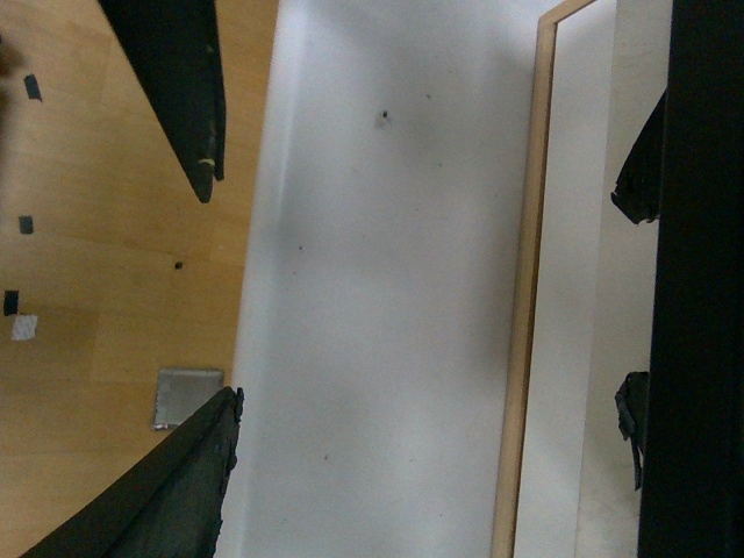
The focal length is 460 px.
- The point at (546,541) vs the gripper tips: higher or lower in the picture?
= lower
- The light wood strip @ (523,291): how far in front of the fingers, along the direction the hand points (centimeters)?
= 18.6
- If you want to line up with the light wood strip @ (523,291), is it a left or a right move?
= right
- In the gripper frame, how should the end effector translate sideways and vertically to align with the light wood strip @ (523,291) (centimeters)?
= 9.1 to the right, 8.6 down
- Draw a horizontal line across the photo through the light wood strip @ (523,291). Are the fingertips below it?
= yes
